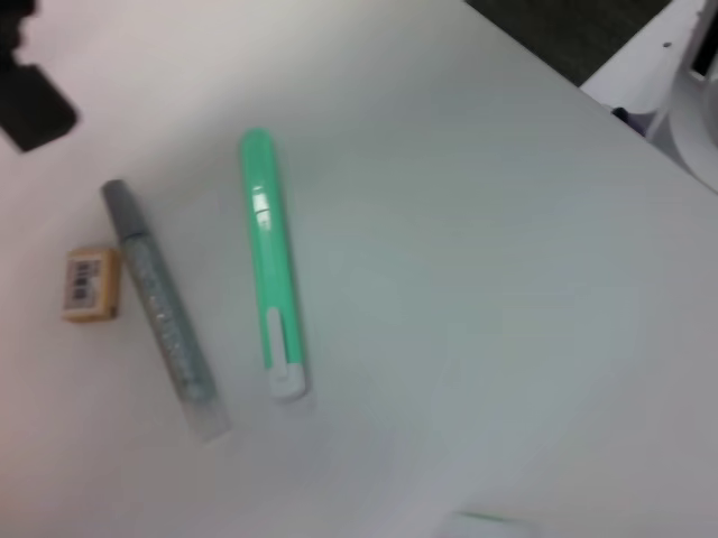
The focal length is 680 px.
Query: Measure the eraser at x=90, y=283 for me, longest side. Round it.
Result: I make the eraser at x=90, y=283 about 3 cm.
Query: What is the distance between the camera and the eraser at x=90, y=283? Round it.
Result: I'd say 31 cm.
